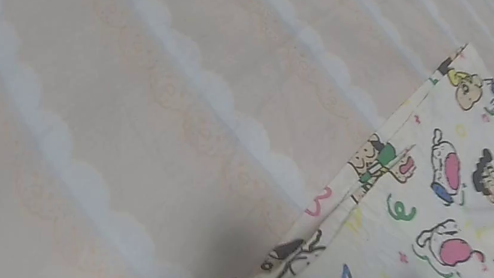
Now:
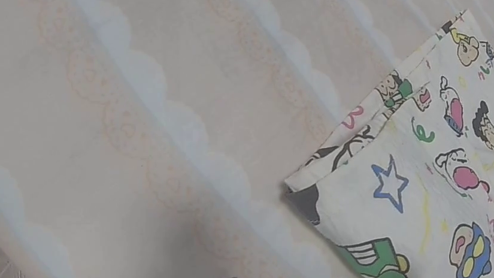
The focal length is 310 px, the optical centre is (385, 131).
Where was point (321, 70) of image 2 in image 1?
[282, 151]
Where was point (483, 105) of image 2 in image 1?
[486, 153]
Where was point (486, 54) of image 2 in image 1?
[491, 93]
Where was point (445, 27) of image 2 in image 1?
[442, 68]
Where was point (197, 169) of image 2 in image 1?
out of view
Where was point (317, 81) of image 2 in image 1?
[276, 165]
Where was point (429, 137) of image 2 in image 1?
[410, 214]
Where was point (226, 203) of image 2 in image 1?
out of view
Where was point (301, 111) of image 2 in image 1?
[257, 204]
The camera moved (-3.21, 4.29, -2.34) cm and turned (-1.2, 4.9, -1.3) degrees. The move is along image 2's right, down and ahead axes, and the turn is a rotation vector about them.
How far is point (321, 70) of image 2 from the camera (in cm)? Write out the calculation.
In image 1: (282, 151)
Lens distortion: small
Without the rotation = (282, 151) rotated by (1.2, -4.9, 1.3) degrees = (251, 142)
Shift in y = 142 − 70 = 72 px
Pixels from centre = 142 − 131 = 11 px
Depth = (focal length × move down − pixels from centre × move ahead) / shift = (310 × 4.29 − 11 × (-2.34)) / 72 = (1329.9 − (-25.74)) / 72 = 1355.64 / 72 = 18.8 cm
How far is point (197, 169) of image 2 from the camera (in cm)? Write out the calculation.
In image 1: out of view, so can't triangulate
Depth ≈ 12.1 cm
